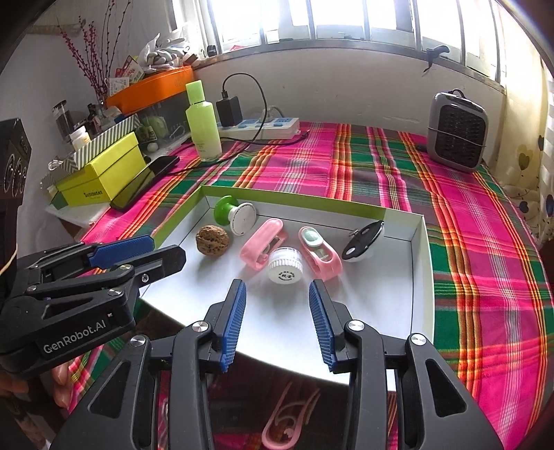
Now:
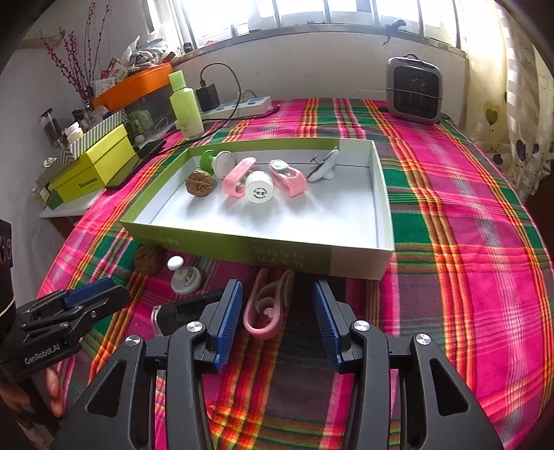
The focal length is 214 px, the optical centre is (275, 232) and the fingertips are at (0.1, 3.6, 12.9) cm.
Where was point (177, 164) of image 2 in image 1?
[188, 205]
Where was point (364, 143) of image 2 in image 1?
[412, 216]
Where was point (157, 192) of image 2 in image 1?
[163, 241]
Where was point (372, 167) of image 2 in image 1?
[417, 249]
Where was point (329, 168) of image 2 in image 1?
[371, 250]
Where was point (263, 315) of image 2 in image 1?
[282, 432]
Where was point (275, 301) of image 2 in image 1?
[297, 422]
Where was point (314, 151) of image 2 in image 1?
[353, 217]
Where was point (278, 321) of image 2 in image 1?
[297, 442]
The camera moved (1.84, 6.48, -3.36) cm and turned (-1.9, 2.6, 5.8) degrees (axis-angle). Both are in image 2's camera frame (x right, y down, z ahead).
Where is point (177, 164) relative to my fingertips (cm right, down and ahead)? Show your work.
Match in image 1: (188, 205)
Lens distortion: too large to triangulate
Depth by eye ≈ 25.3 cm
Right of the camera ≈ -13.0 cm
Down from the camera ≈ -9.1 cm
From the fingertips = (right, down, depth) − fingertips = (-13.0, -9.1, 25.3) − (0.1, 3.6, 12.9) = (-13.1, -12.7, 12.4) cm
Is that point where the fingertips would close? no
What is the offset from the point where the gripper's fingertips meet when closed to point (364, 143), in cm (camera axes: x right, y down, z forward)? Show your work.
Match in image 1: (412, 216)
Lens distortion: too large to triangulate
Depth by eye ≈ 20.2 cm
Right of the camera ≈ 9.7 cm
Down from the camera ≈ -9.6 cm
From the fingertips = (right, down, depth) − fingertips = (9.7, -9.6, 20.2) − (0.1, 3.6, 12.9) = (9.6, -13.2, 7.3) cm
Is that point where the fingertips would close? no
